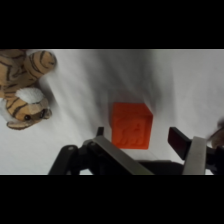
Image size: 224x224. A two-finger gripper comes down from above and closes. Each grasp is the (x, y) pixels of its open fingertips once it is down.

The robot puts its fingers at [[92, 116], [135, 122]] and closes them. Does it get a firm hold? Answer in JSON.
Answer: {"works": false, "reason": "finger_hits_object"}

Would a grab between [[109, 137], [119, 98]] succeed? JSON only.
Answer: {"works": true}

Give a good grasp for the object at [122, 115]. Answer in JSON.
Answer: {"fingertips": [[105, 122], [153, 123]]}

